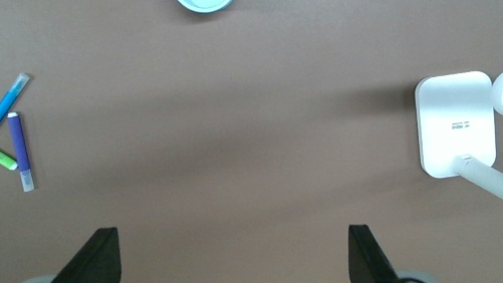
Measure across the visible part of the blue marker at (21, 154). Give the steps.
Real size ~ 13.2 cm
Endpoints: (12, 112), (29, 189)
Size in the image = sqrt((29 - 12)**2 + (189 - 112)**2) = 79 px
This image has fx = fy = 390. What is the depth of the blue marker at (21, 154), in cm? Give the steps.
Depth = focal length * real size / size in the image = 390 * 13.2 / 79 = 65.2 cm
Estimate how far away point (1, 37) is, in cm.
61.2
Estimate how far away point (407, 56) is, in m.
0.622
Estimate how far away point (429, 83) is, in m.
0.613
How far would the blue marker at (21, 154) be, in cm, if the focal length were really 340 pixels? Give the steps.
Depth = focal length * real size / size in the image = 340 * 13.2 / 79 = 56.8 cm
